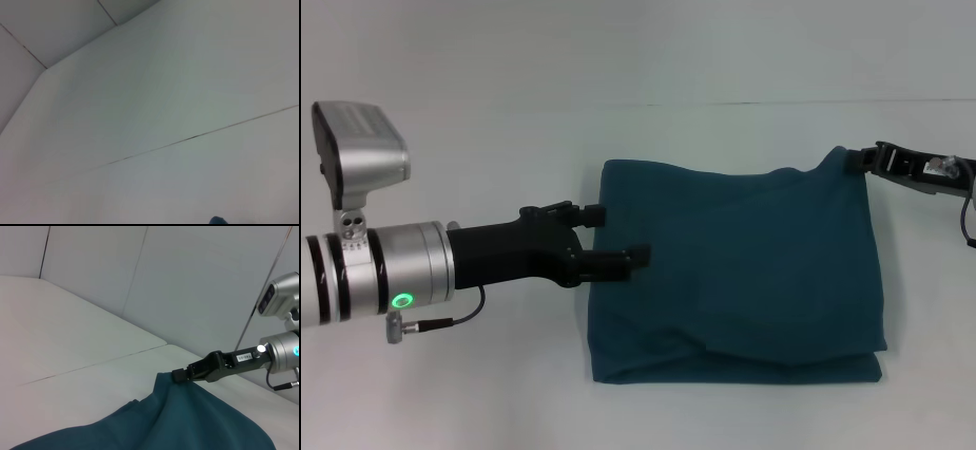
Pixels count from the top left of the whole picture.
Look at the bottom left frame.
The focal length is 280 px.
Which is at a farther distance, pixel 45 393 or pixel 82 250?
pixel 82 250

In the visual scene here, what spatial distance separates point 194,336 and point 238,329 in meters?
0.13

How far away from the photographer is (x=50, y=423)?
36.4cm

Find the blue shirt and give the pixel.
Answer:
(186, 422)

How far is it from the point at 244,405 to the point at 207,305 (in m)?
0.32

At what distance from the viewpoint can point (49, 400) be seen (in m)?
0.41

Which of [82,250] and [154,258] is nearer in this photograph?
[154,258]

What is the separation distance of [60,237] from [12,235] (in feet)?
0.54

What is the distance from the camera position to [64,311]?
832 mm

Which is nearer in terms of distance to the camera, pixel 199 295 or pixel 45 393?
pixel 45 393

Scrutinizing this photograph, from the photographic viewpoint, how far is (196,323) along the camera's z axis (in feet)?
2.77

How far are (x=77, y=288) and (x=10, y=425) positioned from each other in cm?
76.9

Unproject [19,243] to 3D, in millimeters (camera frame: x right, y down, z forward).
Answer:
(-433, -328, 980)

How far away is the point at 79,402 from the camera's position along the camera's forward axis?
427 millimetres

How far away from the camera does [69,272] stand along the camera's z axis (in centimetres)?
105.2

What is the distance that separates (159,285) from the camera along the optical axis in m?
0.89

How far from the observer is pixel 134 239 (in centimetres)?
90.6

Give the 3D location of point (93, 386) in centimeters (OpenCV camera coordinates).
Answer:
(-8.9, 8.0, 48.3)
